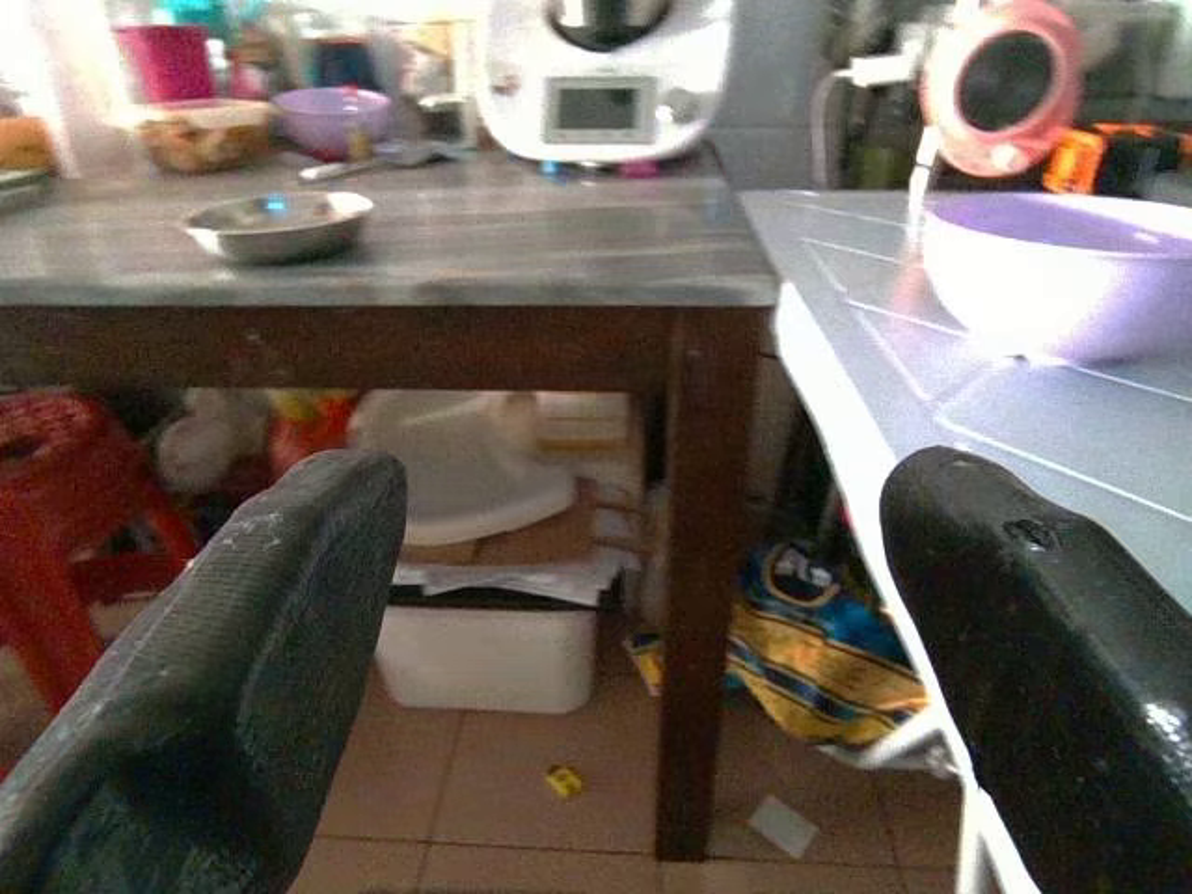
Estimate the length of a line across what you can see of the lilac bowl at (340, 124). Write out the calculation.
Real span: about 12.8 cm
Opposite edges: (282, 124), (388, 124)
Apparent span = 388 - 282 = 106 px
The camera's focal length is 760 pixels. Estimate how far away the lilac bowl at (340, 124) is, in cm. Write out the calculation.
Depth = focal length * real span / apparent span = 760 * 12.8 / 106 = 91.8 cm
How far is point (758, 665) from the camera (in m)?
0.903
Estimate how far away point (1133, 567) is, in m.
0.070
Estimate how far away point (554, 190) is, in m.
0.770
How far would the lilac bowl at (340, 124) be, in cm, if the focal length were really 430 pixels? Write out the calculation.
Depth = focal length * real span / apparent span = 430 * 12.8 / 106 = 51.9 cm
